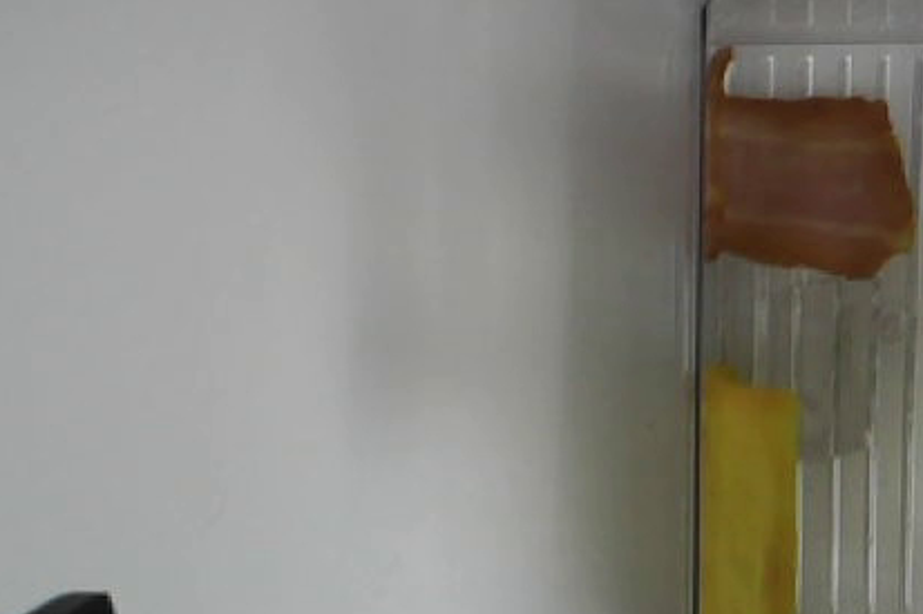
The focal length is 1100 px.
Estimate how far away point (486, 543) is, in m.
0.326
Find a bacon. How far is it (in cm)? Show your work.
Pixel: (807, 190)
Opposite edges: (707, 152), (904, 179)
Size in pixels = sqrt((904 - 707)**2 + (179 - 152)**2) = 199 px
Real size ~ 5.8 cm
Depth = focal length * real size / size in pixels = 1100 * 5.8 / 199 = 32.1 cm
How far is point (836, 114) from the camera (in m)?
0.319
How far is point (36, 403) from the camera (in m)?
0.317
